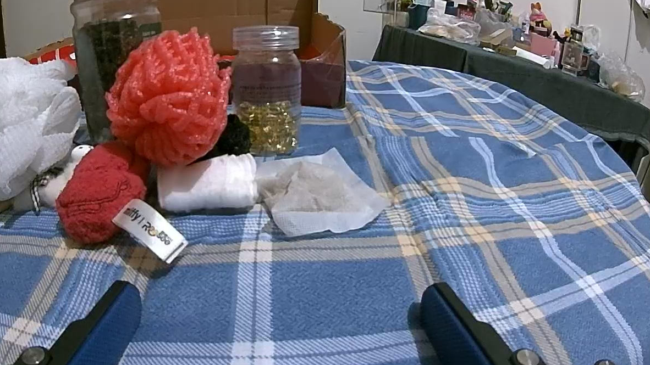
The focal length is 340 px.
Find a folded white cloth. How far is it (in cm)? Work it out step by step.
Position in the image: (208, 183)
Opposite edges: (156, 187), (256, 180)
Size in pixels = √((256 - 156)² + (187 - 180)²) = 100 px
Real size ≈ 4.7 cm
Depth = focal length · real size / size in pixels = 340 · 4.7 / 100 = 16.0 cm
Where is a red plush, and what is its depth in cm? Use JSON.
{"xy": [98, 194], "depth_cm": 12.6}
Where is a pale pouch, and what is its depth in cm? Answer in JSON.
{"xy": [318, 194], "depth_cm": 15.1}
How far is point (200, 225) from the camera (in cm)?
14.8
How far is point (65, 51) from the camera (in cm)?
37.0
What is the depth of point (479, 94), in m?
0.374
